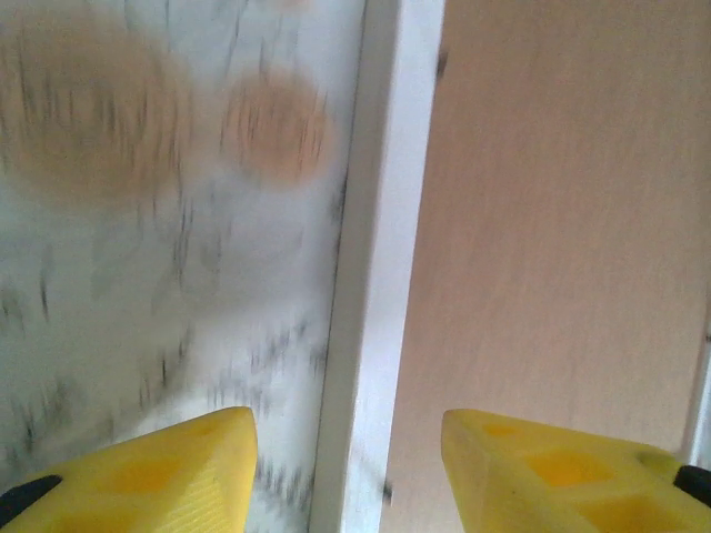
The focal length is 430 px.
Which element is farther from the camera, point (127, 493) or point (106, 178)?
point (106, 178)

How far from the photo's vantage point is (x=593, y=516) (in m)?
0.056

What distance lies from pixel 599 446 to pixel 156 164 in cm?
10.2

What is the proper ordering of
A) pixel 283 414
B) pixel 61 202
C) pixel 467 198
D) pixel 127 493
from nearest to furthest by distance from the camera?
pixel 127 493, pixel 61 202, pixel 283 414, pixel 467 198

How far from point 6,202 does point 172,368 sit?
1.88 inches

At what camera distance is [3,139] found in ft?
0.259

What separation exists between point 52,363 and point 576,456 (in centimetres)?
10.1

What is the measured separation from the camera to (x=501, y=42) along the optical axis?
0.490ft

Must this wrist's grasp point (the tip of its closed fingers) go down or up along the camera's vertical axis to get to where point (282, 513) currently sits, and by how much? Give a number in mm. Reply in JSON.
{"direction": "down", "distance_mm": 38}

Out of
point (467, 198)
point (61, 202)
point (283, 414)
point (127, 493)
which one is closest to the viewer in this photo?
point (127, 493)

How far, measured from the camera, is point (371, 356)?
124 millimetres

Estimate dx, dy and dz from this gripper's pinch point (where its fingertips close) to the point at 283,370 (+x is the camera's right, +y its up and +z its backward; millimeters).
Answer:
(-23, 6, -26)

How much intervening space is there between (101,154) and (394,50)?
77mm

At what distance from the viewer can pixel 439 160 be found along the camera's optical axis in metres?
0.138

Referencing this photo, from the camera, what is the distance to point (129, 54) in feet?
0.290

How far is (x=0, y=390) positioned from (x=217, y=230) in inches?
2.08

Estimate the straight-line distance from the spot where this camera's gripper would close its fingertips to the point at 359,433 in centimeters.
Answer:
3.5

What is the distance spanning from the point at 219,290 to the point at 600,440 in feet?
0.282

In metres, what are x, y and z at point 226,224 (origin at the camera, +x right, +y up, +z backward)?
(-0.033, 0.010, -0.105)

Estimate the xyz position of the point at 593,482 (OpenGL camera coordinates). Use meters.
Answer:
(0.036, -0.033, -0.065)

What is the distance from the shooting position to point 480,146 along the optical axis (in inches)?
5.80

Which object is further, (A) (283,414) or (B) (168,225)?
(A) (283,414)

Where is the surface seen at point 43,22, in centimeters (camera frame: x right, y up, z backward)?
(-5.9, 4.6, -8.0)

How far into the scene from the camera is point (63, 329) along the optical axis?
0.088 m

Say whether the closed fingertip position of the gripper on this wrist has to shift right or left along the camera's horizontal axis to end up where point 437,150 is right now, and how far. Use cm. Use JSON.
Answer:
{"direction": "right", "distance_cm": 2.3}

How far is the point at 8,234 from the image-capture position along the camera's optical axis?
0.081m

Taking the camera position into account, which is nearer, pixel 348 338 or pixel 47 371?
pixel 47 371
